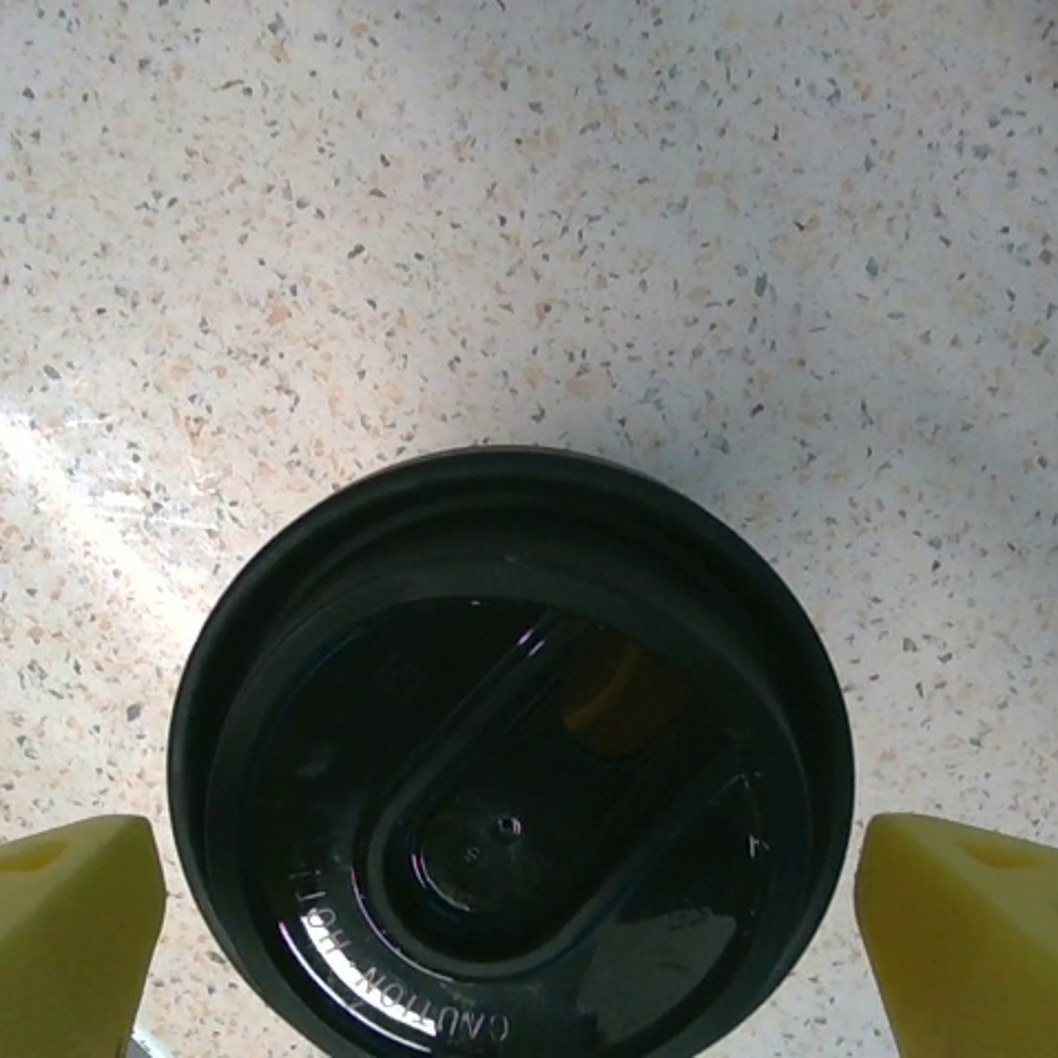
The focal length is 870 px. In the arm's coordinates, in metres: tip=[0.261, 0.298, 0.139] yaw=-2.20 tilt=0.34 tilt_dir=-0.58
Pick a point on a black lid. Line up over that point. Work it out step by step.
Black lid: at (507, 775)
Spot straight below the gripper: (508, 817)
Gap right in the picture: about 0.000 m
Gap up in the picture: about 0.005 m
Picture right, in the arm's axes = (cos(yaw), sin(yaw)) = (cos(-2.20), sin(-2.20)) = (-0.589, -0.808)
Picture up, in the arm's axes = (-sin(yaw), cos(yaw)) = (0.808, -0.589)
Move = gap right * picture right + gap up * picture up = 0.000 * (-0.589, -0.808) + 0.005 * (0.808, -0.589) = (0.004, -0.003) m
Goal = tip + move = (0.261, 0.298) + (0.004, -0.003) = (0.265, 0.295) m
Distance to move = sqrt(0.004^2 + (-0.003)^2) = 0.005 m
Lined up before moving (within 0.02 m)? 0.005 < 0.02, so yes
